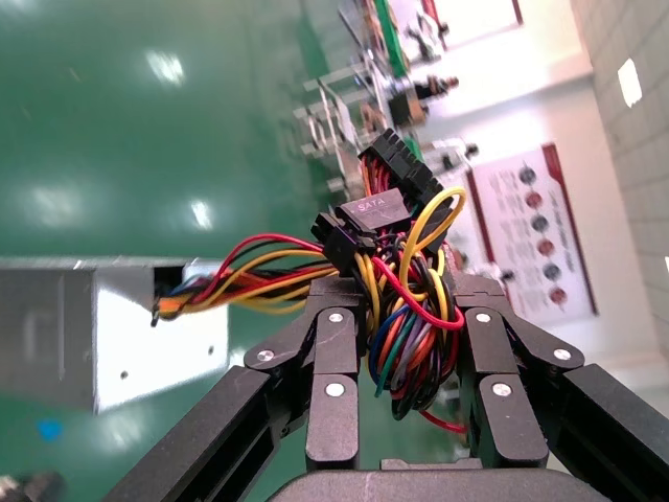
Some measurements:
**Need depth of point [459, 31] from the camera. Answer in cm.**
Estimated at 619.8 centimeters.

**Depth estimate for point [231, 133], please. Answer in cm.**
It's about 265.5 centimeters away.

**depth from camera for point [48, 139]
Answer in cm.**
Somewhere near 152.0 centimeters.

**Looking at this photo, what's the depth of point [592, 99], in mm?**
5723 millimeters from the camera.

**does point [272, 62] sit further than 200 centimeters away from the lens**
yes

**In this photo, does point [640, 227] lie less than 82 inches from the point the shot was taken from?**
no

